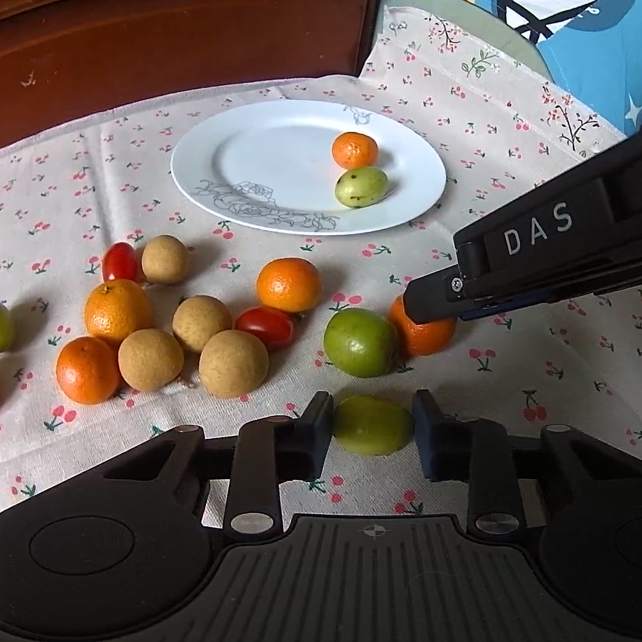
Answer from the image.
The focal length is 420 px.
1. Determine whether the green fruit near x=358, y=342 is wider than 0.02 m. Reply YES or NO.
YES
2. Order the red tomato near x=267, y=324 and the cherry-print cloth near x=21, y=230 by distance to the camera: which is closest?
The nearer one is the red tomato.
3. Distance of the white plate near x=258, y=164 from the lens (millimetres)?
The white plate near x=258, y=164 sits about 292 mm away.
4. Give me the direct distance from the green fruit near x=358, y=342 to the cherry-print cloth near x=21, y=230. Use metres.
They're about 0.25 m apart.
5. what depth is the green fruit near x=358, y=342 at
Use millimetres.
Somewhere near 172 mm.
